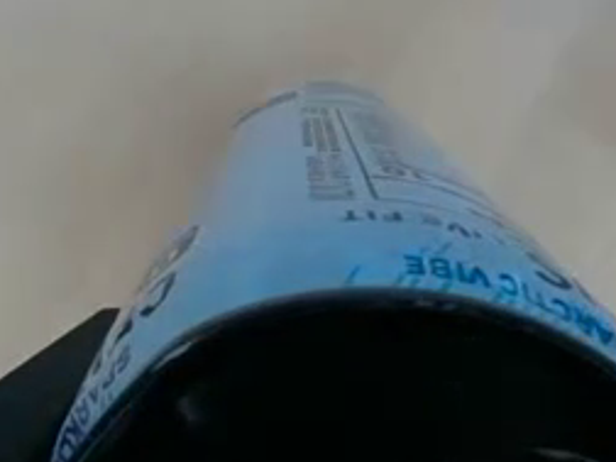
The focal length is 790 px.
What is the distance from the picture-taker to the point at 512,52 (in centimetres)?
24.7

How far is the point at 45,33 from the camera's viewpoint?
22.3cm

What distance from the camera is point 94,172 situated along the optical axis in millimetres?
231

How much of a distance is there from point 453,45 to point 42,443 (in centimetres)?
20.2

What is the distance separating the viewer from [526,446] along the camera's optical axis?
0.077m

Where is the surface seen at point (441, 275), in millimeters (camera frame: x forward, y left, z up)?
(78, -13, -4)

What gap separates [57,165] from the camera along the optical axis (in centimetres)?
22.9

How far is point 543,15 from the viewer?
0.247m

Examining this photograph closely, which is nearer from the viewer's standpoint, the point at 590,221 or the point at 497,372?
the point at 497,372

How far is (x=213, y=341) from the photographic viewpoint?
72mm

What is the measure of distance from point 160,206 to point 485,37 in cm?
11.1

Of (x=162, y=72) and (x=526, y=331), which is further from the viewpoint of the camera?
(x=162, y=72)

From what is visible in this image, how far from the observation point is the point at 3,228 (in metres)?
0.229

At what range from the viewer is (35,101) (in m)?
0.225

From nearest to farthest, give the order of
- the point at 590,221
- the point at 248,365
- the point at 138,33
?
1. the point at 248,365
2. the point at 138,33
3. the point at 590,221

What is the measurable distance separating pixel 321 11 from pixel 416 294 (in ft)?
0.579

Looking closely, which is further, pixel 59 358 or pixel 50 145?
pixel 50 145

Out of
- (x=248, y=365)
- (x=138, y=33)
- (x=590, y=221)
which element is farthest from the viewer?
(x=590, y=221)

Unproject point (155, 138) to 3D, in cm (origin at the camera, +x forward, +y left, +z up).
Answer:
(23.3, 4.6, 2.8)

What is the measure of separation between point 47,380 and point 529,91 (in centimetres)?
20.2

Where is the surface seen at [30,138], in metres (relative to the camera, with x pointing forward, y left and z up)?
(0.227, 0.082, 0.027)

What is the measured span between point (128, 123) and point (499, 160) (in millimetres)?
114

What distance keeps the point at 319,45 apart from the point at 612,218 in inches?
4.26
